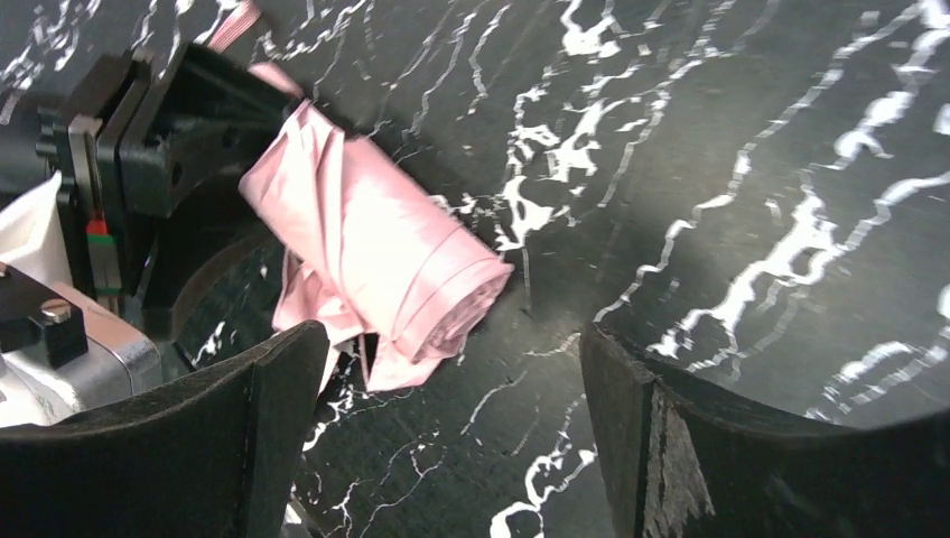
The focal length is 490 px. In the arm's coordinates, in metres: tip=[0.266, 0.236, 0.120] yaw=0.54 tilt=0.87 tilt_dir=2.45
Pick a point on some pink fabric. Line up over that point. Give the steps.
Pink fabric: pixel (390, 274)
Going straight down, the gripper lands at: (533, 296)
Offset right in the image ≈ -0.046 m
Offset up in the image ≈ 0.014 m
Image right, in the arm's axes = (cos(yaw), sin(yaw)) = (cos(0.54), sin(0.54)) = (0.858, 0.514)
Image up, in the arm's axes = (-sin(yaw), cos(yaw)) = (-0.514, 0.858)
Move = offset right * image right + offset up * image up = -0.046 * (0.858, 0.514) + 0.014 * (-0.514, 0.858) = (-0.047, -0.012) m
Target = tip + move = (0.266, 0.236) + (-0.047, -0.012) = (0.219, 0.224) m
Distance to move = sqrt((-0.047)^2 + (-0.012)^2) = 0.049 m
Lined up already (within 0.02 m)? 0.049 >= 0.02, so no
